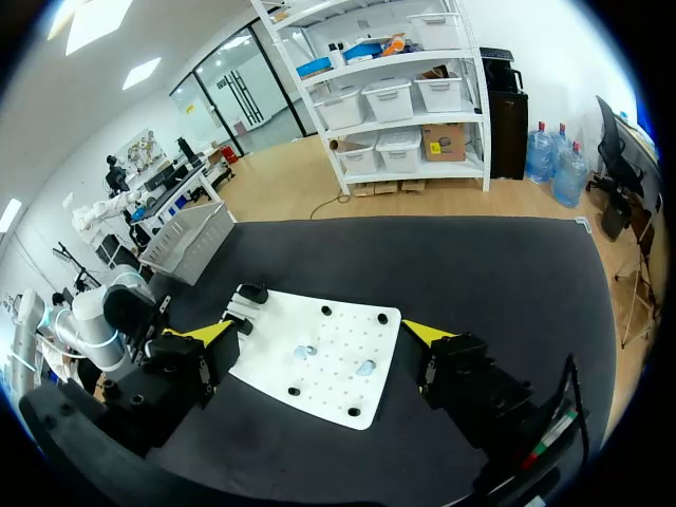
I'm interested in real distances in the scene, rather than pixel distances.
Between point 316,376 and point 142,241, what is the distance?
3309 millimetres

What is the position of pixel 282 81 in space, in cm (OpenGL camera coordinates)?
(-66.3, 258.3, -276.1)

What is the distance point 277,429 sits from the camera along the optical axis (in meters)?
0.21

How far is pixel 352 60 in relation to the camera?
977mm

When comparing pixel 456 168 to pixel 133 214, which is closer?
pixel 456 168

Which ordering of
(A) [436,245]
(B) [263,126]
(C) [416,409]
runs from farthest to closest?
(B) [263,126]
(A) [436,245]
(C) [416,409]

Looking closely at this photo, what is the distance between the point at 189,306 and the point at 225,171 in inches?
142.79

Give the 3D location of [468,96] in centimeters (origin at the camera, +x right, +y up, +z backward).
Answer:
(109.7, 114.8, -115.0)

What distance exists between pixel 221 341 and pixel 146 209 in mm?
2368

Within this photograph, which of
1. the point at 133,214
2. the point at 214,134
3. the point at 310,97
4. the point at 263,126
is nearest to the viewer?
the point at 310,97

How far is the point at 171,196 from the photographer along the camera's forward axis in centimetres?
152.9

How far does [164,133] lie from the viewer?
3425 millimetres

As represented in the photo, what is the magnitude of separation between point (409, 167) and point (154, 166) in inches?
180.50

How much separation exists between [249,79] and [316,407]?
415.9 cm

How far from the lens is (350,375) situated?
0.23m

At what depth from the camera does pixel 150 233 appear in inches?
87.32

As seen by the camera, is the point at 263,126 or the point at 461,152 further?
the point at 263,126

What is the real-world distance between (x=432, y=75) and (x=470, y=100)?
0.46 meters

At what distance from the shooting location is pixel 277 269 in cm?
40.9

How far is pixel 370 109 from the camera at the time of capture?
1365mm

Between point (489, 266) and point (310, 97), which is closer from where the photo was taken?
point (489, 266)

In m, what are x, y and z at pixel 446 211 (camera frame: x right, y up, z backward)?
(0.820, 0.236, -1.343)

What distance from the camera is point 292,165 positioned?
2.82 m
